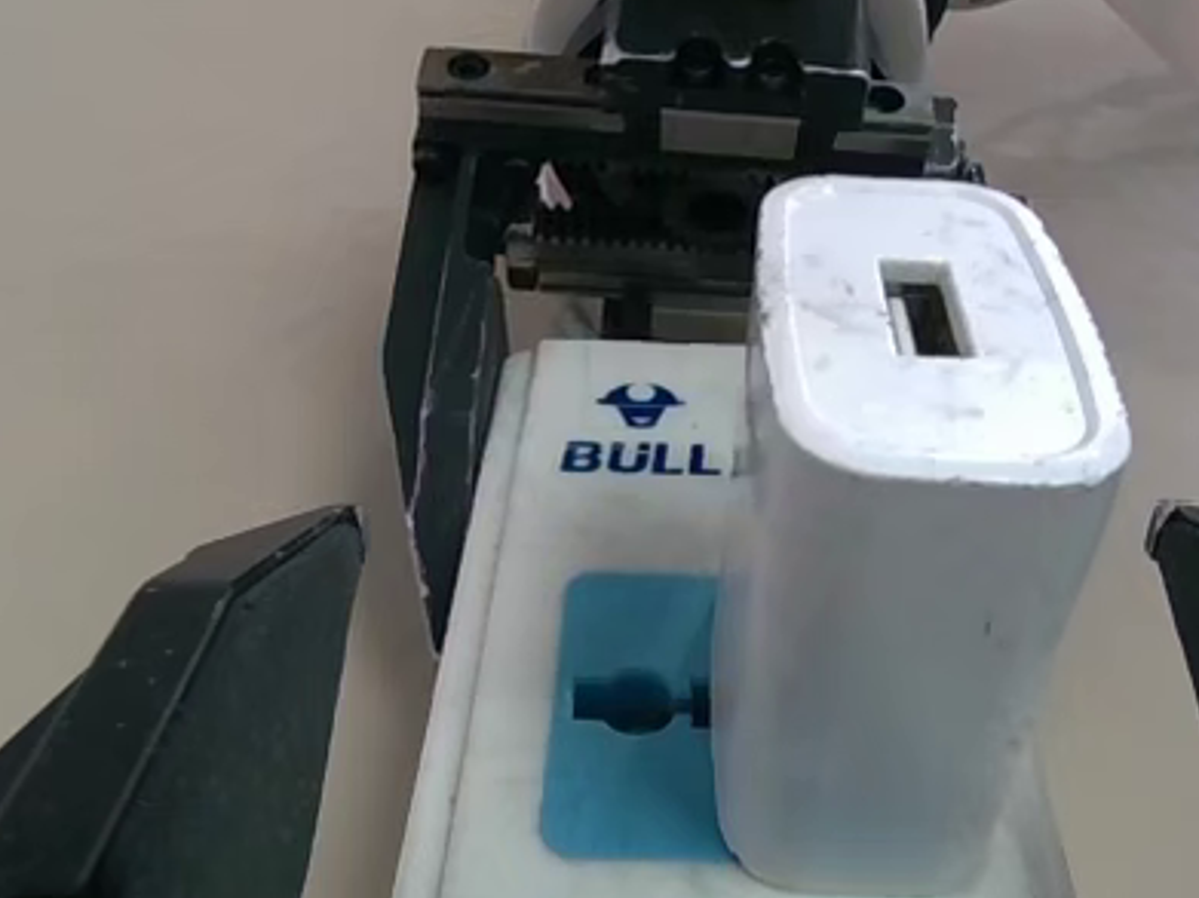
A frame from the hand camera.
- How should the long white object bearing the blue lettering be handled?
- Hold it steady by its sides and keep anything metallic away from its openings.
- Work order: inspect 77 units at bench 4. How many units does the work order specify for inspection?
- 77 units
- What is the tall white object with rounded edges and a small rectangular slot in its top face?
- A USB charger
- Determine whether the white charger located at column 903, row 531 is wider than 1.2 centimeters. True or false?
- True
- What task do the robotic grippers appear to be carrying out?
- Plugging in or unplugging a charger
- Depth reading at the white charger located at column 903, row 531?
- That's 7.7 centimeters.
